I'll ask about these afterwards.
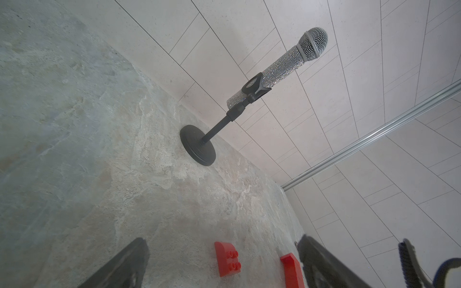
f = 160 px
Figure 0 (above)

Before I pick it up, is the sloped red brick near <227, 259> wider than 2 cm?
Yes

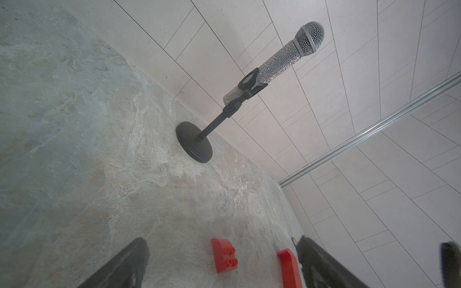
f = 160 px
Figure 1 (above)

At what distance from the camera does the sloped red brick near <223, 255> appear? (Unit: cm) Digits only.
24.4

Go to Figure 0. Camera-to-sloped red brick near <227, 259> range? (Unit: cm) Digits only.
24.5

